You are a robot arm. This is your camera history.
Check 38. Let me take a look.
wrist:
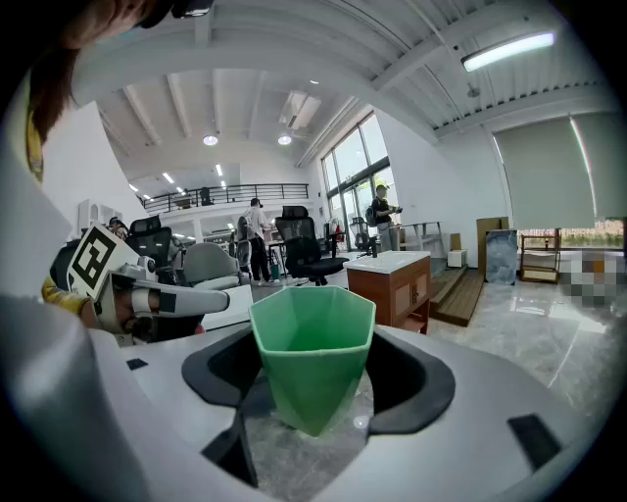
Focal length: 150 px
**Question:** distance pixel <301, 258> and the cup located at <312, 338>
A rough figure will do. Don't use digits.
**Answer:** Five feet.

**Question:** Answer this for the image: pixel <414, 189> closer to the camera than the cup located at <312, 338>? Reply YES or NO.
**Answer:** NO.

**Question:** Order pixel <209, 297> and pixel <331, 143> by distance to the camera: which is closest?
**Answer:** Pixel <209, 297>.

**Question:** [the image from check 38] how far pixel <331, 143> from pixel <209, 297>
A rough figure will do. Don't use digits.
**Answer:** Twenty-one feet.

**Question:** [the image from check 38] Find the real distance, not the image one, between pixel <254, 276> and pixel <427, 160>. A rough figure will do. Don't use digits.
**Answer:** Fourteen feet.

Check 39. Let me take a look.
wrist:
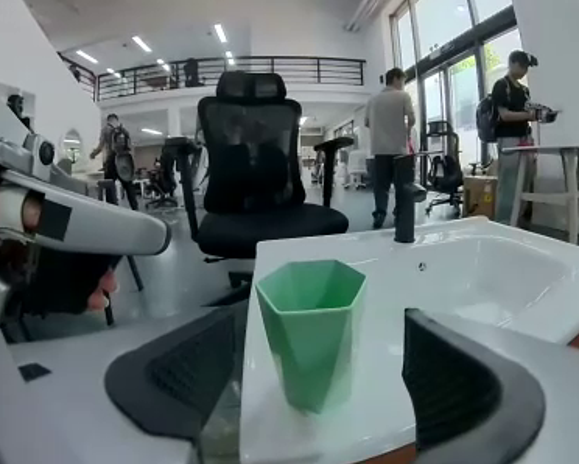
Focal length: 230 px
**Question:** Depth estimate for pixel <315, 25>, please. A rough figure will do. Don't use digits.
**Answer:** Fifteen feet.

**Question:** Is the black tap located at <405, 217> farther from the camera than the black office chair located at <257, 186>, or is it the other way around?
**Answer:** The black office chair.

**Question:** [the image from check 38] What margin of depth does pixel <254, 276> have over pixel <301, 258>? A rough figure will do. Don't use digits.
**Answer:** Three feet.

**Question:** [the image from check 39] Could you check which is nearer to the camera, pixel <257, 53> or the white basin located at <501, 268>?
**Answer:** The white basin located at <501, 268>.

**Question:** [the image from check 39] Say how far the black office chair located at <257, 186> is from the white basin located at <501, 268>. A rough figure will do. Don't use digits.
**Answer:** Three feet.

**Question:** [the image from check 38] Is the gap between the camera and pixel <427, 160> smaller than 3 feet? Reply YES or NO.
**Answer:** NO.

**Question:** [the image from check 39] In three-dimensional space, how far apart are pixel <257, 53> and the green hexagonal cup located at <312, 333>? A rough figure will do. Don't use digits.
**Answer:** Twenty-one feet.

